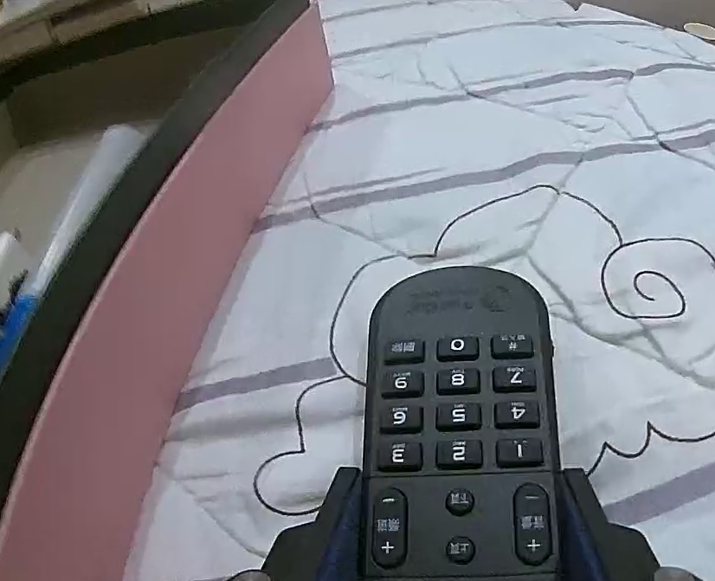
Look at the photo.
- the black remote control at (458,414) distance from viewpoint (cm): 11
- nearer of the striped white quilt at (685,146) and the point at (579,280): point at (579,280)
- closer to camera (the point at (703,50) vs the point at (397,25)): point at (703,50)
